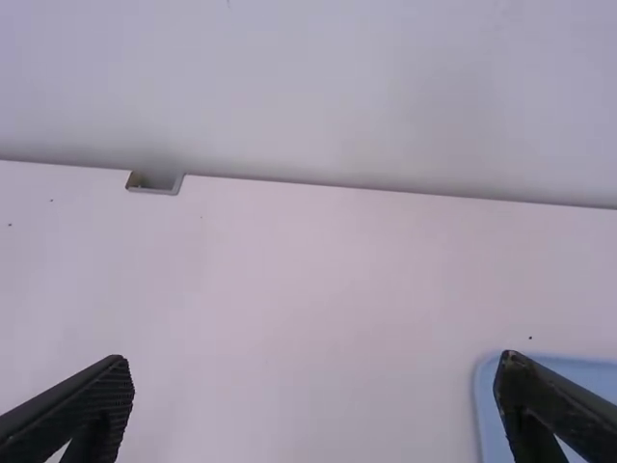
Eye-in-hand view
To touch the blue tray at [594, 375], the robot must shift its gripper twenty-six centimetres right, nineteen centimetres down and eighteen centimetres forward.
